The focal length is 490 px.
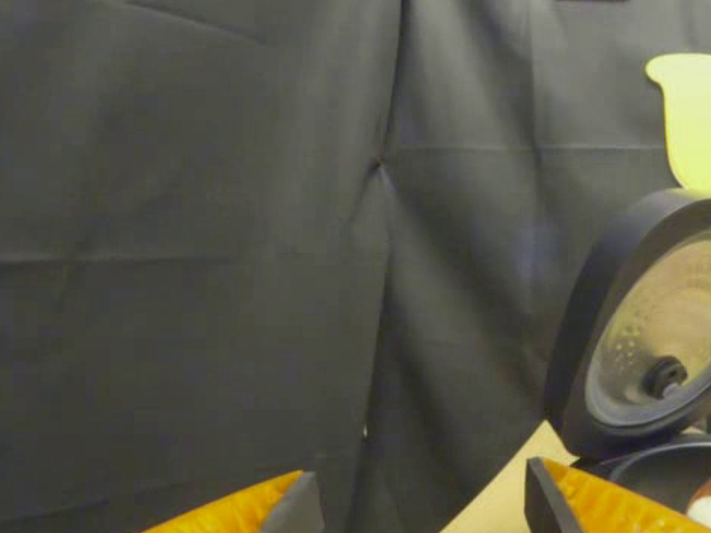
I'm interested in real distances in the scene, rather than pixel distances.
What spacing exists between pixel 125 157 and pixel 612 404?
68.5 cm

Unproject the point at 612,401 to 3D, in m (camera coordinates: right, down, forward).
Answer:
(0.224, 0.142, 0.370)

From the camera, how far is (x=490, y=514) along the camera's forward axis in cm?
52.1

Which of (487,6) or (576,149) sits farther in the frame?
(487,6)

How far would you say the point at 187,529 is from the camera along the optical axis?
11.2cm

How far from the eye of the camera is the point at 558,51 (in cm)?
80.9

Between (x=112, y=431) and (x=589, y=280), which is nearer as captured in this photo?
(x=589, y=280)

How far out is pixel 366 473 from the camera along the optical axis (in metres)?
0.985

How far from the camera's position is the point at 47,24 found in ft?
1.609

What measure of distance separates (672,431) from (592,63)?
0.764 meters

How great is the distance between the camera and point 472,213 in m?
0.895

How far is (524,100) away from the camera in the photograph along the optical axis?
2.780 ft

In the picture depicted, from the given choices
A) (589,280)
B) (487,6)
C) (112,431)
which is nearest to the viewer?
(589,280)

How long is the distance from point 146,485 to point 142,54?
0.734 metres

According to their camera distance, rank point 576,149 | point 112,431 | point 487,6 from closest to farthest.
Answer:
1. point 112,431
2. point 576,149
3. point 487,6

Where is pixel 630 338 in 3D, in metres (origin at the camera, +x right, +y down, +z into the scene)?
(0.224, 0.071, 0.346)

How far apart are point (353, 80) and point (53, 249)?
2.186ft

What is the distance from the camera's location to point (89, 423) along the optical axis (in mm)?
577

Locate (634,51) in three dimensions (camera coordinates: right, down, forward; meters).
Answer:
(0.526, -0.467, 0.721)

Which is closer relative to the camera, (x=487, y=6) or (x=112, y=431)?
(x=112, y=431)

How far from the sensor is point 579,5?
0.783 metres

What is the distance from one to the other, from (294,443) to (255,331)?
0.808ft

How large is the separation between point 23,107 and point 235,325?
0.490m
